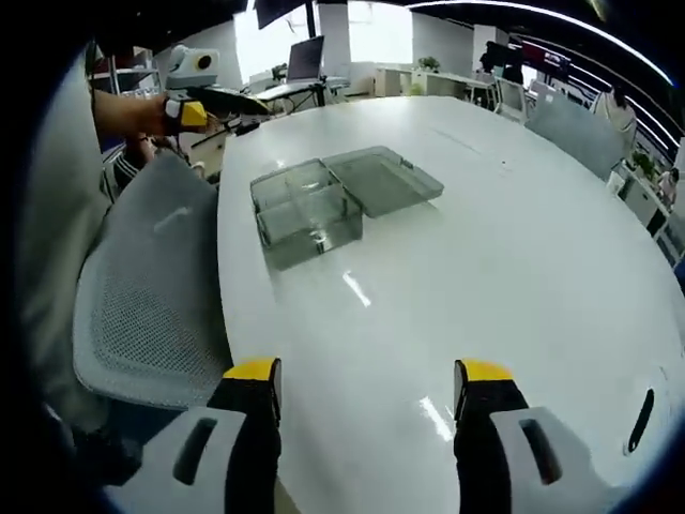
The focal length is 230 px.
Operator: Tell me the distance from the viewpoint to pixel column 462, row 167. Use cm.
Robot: 39.4 centimeters.
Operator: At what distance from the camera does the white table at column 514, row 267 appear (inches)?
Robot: 9.3 inches.
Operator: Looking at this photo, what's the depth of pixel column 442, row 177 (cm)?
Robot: 36.7 centimeters.
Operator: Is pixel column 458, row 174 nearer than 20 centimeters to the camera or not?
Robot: No.
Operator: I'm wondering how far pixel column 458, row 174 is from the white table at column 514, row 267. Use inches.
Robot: 8.7 inches.
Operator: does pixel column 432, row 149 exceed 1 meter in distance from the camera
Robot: No.
